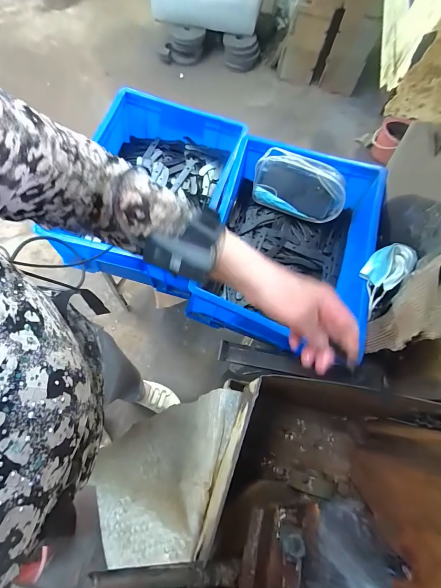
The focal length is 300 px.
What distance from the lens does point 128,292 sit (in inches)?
50.95

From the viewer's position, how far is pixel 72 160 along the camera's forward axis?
0.244 m

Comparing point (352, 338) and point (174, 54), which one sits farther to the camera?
point (174, 54)

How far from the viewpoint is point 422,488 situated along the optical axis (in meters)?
0.370

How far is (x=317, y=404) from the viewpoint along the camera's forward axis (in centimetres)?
53.0

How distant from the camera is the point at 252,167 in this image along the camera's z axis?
744 millimetres

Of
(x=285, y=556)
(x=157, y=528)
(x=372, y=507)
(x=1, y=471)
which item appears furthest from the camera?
(x=372, y=507)

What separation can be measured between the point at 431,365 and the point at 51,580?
1.269m

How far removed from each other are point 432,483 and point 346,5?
7.082 feet

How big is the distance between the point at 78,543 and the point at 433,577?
1151 mm

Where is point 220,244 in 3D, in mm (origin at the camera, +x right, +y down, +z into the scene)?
(-2, -52, 314)

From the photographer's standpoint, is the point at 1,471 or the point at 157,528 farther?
the point at 157,528

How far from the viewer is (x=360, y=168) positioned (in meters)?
0.651

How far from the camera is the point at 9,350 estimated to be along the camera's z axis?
0.154 meters

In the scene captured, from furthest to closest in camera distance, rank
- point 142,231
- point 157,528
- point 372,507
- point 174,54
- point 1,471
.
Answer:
point 174,54 > point 372,507 > point 157,528 > point 142,231 > point 1,471

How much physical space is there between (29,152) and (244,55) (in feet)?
7.446

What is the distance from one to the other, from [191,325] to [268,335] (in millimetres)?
771

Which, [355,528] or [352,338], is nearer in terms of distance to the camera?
[352,338]

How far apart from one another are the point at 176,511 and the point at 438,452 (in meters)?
0.353

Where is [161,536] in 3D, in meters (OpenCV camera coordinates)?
(-0.086, 0.342, 0.410)

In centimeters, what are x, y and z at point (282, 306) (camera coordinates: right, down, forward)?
(6.2, 1.3, 31.8)

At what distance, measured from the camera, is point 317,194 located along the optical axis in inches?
26.31

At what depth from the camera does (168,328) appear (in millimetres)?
1276
